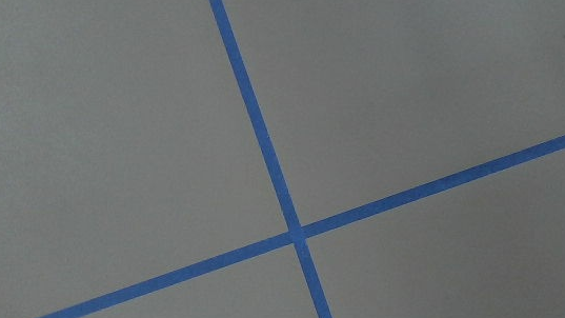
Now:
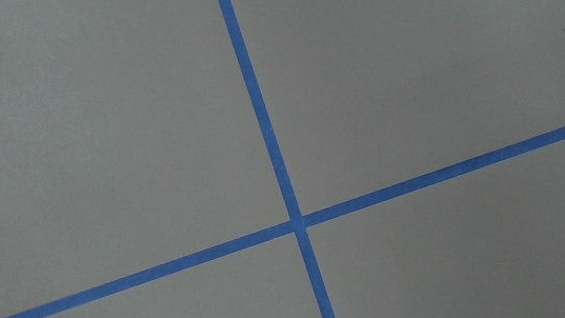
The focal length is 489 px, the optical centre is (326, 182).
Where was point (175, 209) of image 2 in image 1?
[166, 219]
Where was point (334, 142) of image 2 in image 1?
[334, 150]
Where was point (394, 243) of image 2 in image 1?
[396, 254]
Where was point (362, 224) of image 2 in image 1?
[364, 235]
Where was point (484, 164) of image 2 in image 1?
[487, 172]
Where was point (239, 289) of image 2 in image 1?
[235, 303]
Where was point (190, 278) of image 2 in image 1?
[183, 293]
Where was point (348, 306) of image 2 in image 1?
out of view
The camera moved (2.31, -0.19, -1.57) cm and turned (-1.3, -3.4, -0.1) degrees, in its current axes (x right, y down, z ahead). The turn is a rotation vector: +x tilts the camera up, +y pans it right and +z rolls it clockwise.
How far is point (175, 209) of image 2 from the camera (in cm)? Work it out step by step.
Same point in image 1: (166, 219)
Lens distortion: small
Without the rotation = (166, 219) rotated by (1.3, 3.4, 0.1) degrees = (198, 207)
Parallax in x = 198 - 175 = 23 px
Pixels from centre = 198 - 326 = -128 px
Depth = (focal length * move right - pixels from centre * move ahead) / parallax = (489 * 2.31 - (-128) * (-1.57)) / 23 = (1129.59 - 200.96) / 23 = 928.63 / 23 = 40.4 cm
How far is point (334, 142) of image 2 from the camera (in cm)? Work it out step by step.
Same point in image 1: (334, 150)
Lens distortion: small
Without the rotation = (334, 150) rotated by (1.3, 3.4, 0.1) degrees = (363, 139)
Parallax in x = 363 - 334 = 29 px
Pixels from centre = 363 - 326 = 37 px
Depth = (focal length * move right - pixels from centre * move ahead) / parallax = (489 * 2.31 - 37 * (-1.57)) / 29 = (1129.59 - (-58.09)) / 29 = 1187.68 / 29 = 41.0 cm
